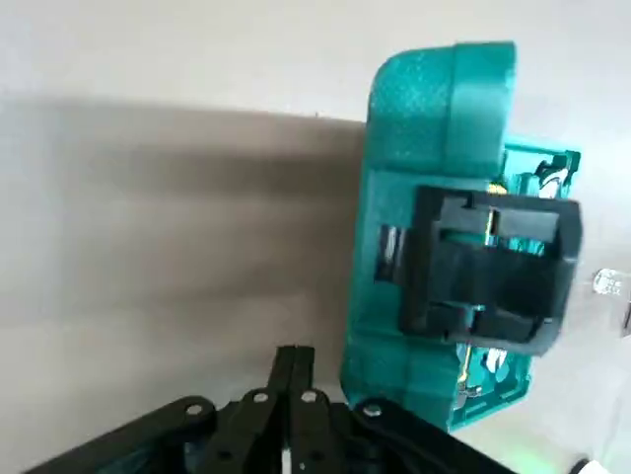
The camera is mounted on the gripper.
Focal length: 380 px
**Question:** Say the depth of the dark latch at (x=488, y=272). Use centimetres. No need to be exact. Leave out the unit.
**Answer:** 18

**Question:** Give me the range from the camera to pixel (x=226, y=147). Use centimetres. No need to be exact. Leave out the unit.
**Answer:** 28

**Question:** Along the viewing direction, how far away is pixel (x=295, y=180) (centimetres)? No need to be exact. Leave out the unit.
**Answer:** 31

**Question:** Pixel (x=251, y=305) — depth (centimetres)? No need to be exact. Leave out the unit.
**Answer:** 32

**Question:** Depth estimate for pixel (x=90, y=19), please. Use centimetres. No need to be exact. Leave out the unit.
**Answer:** 22

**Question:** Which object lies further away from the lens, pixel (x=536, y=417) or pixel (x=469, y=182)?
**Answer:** pixel (x=536, y=417)

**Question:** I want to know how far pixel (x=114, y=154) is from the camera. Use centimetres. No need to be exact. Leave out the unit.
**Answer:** 25

